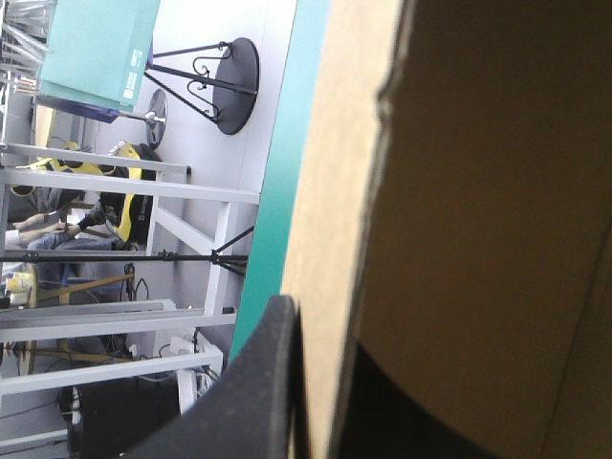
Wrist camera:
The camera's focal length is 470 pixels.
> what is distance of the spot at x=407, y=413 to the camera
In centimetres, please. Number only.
6.9
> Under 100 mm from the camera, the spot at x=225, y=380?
yes
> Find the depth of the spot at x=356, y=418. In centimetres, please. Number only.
6.8
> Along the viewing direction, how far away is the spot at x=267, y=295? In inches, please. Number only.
17.7
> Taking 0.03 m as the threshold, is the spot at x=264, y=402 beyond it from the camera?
yes
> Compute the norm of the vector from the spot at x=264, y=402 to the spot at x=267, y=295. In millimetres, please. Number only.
382
